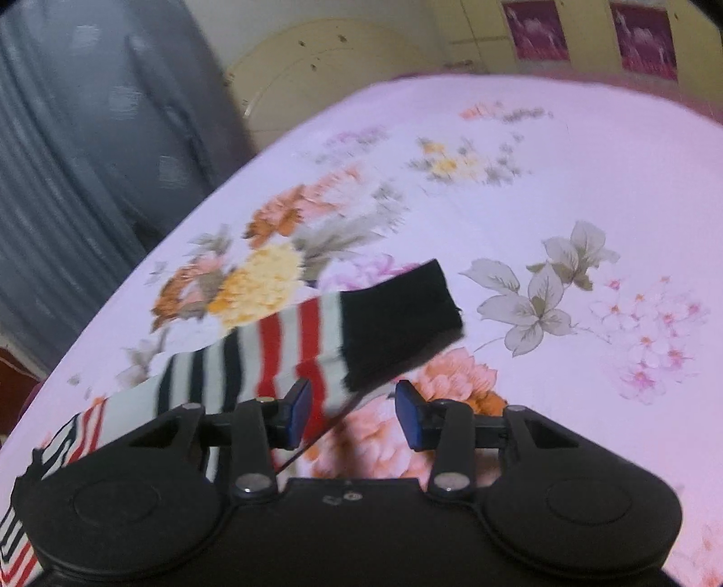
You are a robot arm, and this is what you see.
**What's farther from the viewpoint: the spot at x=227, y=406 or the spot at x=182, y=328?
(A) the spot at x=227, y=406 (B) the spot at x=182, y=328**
B

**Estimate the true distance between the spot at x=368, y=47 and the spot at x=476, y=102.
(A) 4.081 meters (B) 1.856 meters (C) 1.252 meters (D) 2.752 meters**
B

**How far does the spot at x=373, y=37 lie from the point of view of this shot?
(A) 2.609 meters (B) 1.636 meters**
B

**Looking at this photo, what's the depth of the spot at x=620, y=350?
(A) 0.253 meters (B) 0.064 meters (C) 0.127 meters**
C

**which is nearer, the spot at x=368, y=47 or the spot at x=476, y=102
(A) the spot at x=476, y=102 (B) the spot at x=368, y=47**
A

